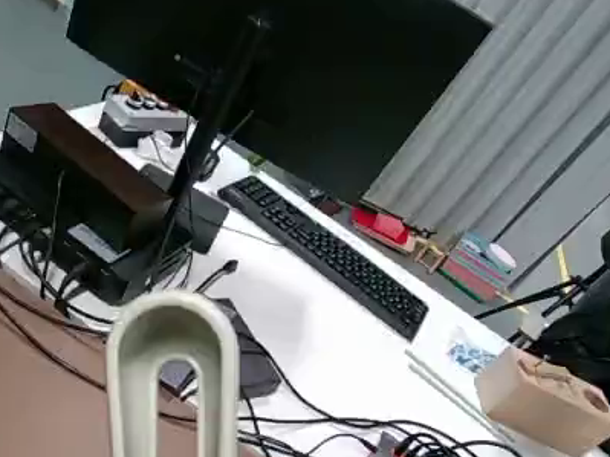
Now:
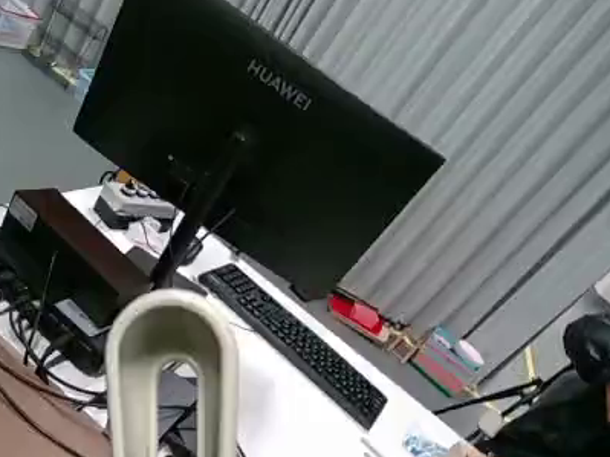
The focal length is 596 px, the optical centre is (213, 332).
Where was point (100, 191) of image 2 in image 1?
[103, 107]
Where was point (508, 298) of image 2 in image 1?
[540, 196]
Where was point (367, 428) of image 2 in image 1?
[410, 339]
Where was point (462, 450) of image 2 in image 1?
[513, 355]
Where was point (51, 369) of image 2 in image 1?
[70, 301]
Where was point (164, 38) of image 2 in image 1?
out of view
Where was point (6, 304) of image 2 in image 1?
[15, 236]
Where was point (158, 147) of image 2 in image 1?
[163, 44]
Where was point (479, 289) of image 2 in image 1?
[508, 188]
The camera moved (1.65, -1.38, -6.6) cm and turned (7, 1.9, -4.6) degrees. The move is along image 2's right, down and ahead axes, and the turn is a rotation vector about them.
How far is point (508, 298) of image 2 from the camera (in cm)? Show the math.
In image 1: (540, 196)
Lens distortion: small
Corrected for the turn = (540, 196) rotated by (-7, -1.9, 4.6) degrees = (516, 297)
Parallax in x = 516 - 508 = 8 px, too small to triangulate
Depth: about 350.8 cm
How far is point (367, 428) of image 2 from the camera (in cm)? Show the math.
In image 1: (410, 339)
Lens distortion: small
Corrected for the turn = (410, 339) rotated by (-7, -1.9, 4.6) degrees = (386, 427)
Parallax in x = 386 - 367 = 19 px
Pixels from centre = 386 - 213 = 173 px
Depth = (focal length * move right - pixels from centre * move ahead) / parallax = (596 * 1.65 - 173 * (-6.6)) / 19 = (983.4 - (-1141.8)) / 19 = 2125.2 / 19 = 111.9 cm
